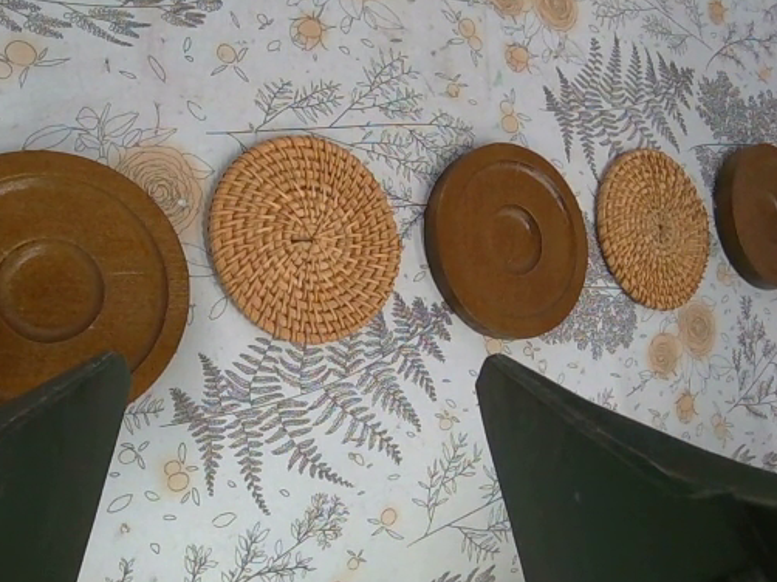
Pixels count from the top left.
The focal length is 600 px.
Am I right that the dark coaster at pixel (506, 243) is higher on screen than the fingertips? Yes
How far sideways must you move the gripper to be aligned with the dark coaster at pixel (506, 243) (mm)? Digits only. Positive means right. +110
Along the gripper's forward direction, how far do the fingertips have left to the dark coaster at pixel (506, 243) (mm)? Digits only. 154
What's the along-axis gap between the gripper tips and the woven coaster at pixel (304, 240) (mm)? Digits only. 119
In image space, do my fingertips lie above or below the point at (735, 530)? Above
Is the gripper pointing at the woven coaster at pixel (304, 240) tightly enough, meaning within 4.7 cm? No
